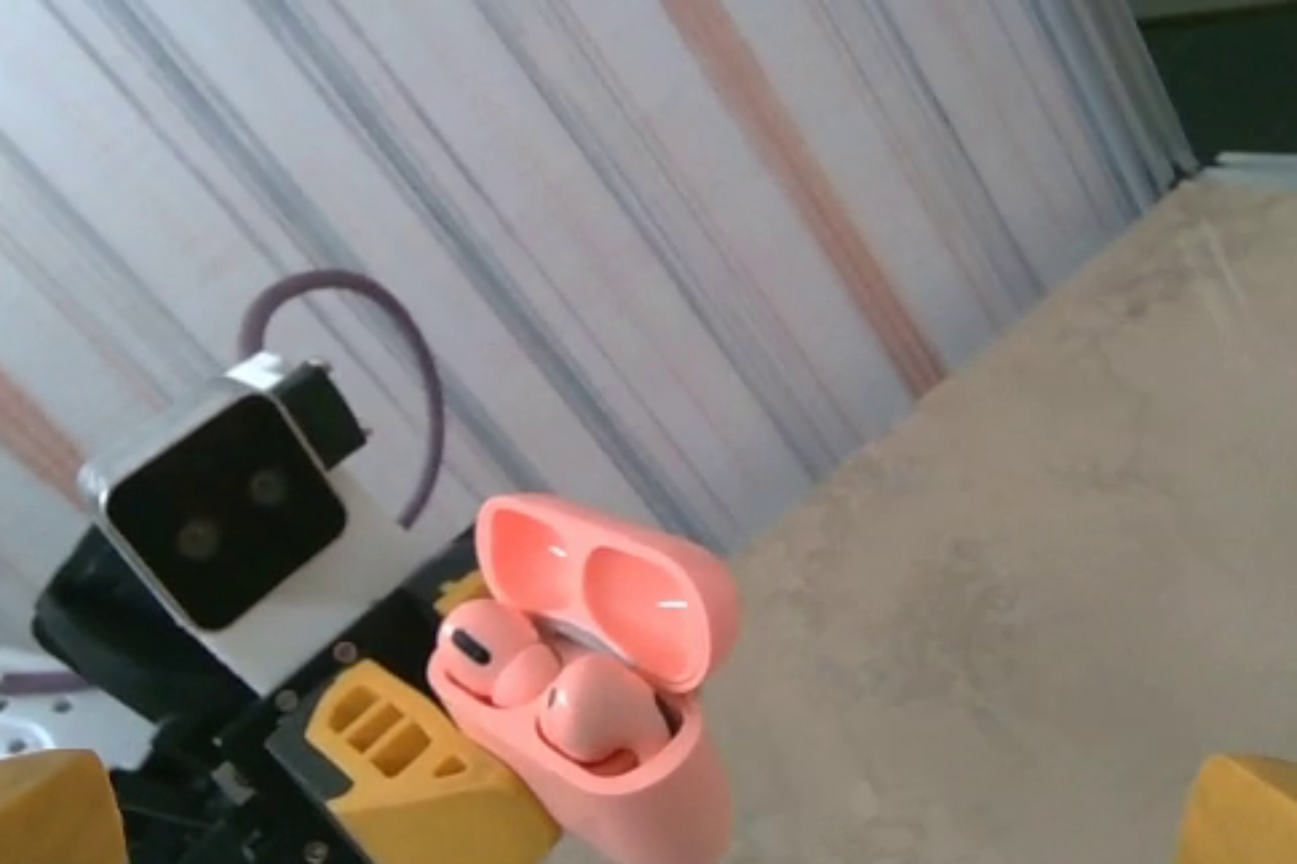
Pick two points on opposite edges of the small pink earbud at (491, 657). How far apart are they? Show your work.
True span ≈ 1.6 cm
Edge pixels: (462, 687), (528, 621)
Span in pixels = sqrt((528 - 462)^2 + (687 - 621)^2) = 93 px
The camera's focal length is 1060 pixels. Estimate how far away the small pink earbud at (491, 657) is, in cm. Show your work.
Depth = focal length * true span / span in pixels = 1060 * 1.6 / 93 = 18.2 cm
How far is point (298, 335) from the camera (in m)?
0.715
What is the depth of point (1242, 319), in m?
0.627
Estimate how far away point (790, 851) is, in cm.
52.1
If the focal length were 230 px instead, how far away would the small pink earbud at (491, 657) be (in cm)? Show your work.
Depth = focal length * true span / span in pixels = 230 * 1.6 / 93 = 4.0 cm
